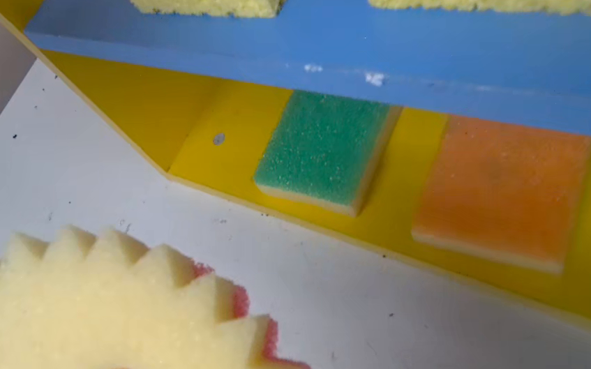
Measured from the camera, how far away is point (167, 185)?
0.367 metres

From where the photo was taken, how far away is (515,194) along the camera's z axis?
8.77 inches

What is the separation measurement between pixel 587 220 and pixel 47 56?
0.964 ft

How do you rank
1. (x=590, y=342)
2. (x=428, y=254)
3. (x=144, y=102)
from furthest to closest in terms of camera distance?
1. (x=144, y=102)
2. (x=428, y=254)
3. (x=590, y=342)

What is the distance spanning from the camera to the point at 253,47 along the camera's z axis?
0.552 feet

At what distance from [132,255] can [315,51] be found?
0.286 feet

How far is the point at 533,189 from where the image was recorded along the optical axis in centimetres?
22.1

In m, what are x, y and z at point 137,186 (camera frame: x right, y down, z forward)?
(-0.129, 0.003, 0.381)

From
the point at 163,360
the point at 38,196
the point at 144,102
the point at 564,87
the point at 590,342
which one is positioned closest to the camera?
the point at 163,360

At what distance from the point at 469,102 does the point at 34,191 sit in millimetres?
427

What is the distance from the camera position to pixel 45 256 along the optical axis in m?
0.101

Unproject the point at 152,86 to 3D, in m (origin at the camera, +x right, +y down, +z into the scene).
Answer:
(-0.100, -0.062, 0.332)

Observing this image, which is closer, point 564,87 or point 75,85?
point 564,87

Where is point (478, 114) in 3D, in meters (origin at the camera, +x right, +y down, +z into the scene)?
(0.048, -0.017, 0.130)

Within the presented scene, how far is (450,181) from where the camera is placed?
23.9 centimetres

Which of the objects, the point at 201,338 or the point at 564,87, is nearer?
the point at 201,338

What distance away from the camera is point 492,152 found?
237 millimetres

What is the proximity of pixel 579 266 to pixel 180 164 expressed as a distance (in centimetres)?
26.1

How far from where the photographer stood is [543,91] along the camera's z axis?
0.379 feet

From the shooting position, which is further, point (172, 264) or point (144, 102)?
point (144, 102)

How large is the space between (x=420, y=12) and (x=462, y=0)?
0.012 meters

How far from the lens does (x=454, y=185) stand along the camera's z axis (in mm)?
237

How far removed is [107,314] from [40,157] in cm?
42.9
